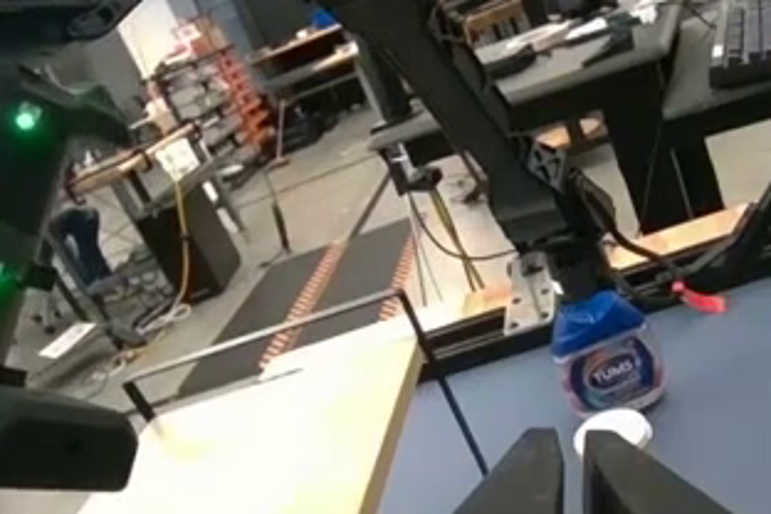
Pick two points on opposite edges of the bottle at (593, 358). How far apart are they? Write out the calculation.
Actual size ~ 6.9 cm
Opposite edges: (560, 369), (652, 340)
Size in pixels = sqrt((652 - 560)**2 + (369 - 340)**2) = 96 px
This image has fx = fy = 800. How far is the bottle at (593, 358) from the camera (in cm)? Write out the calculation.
Depth = focal length * actual size / size in pixels = 800 * 6.9 / 96 = 57.5 cm
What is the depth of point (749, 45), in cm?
106.5
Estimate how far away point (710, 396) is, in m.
0.575
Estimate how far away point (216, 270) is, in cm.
396.7
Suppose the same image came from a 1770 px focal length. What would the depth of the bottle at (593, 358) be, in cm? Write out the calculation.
Depth = focal length * actual size / size in pixels = 1770 * 6.9 / 96 = 127.2 cm
